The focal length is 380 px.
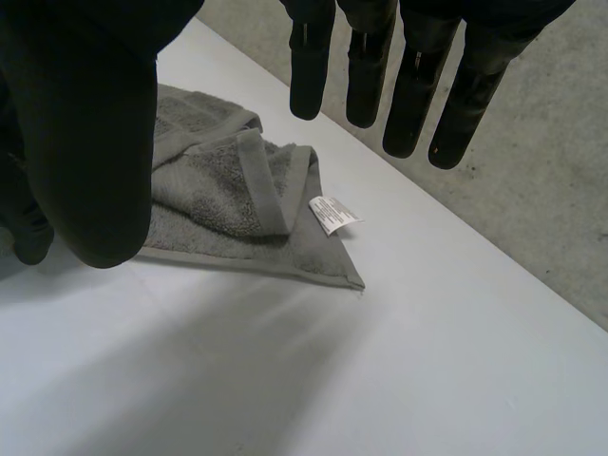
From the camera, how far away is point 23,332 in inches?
6.20

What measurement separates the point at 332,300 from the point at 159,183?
0.146 meters

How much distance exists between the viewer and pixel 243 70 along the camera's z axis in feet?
2.263

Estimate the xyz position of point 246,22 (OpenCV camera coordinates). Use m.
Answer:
(-0.114, -0.426, 0.781)

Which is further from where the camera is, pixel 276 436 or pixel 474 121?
pixel 276 436

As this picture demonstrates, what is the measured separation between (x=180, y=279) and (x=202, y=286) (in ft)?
0.045

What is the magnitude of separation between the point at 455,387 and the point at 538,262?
0.409 metres

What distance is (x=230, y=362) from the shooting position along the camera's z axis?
0.195 meters

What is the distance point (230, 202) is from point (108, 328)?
11.5cm

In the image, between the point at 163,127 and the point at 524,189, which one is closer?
the point at 163,127

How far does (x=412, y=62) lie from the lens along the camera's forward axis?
118 millimetres

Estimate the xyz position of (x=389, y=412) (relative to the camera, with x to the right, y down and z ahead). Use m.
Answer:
(0.054, 0.113, 0.224)

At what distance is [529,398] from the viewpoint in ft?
1.005

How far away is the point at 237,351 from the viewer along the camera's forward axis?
202 millimetres

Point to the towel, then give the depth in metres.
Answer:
(218,199), 0.257 metres

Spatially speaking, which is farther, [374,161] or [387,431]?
[374,161]

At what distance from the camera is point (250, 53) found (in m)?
0.791

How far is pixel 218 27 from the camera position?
0.821 metres
